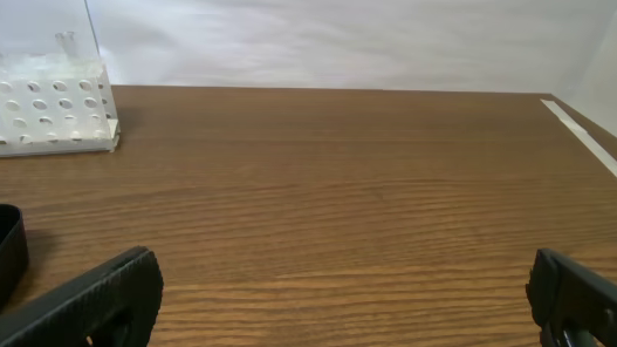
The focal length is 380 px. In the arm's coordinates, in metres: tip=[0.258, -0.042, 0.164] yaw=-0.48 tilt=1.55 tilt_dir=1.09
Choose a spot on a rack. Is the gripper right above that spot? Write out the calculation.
Rack: at (41, 113)
Where the gripper would land: below the picture
Offset right in the picture ≈ -0.306 m
Offset up in the picture ≈ 0.285 m
Picture right, in the arm's axes = (cos(yaw), sin(yaw)) = (cos(-0.48), sin(-0.48)) = (0.887, -0.462)
Picture up, in the arm's axes = (-sin(yaw), cos(yaw)) = (0.462, 0.887)
Move = offset right × picture right + offset up × picture up = -0.306 × (0.887, -0.462) + 0.285 × (0.462, 0.887) = (-0.140, 0.394) m
Goal = tip + move = (0.258, -0.042) + (-0.140, 0.394) = (0.118, 0.352) m
Length of the move = √((-0.140)² + 0.394²) = 0.418 m
Lined up (within 0.02 m)? 0.418 ≥ 0.02, so no
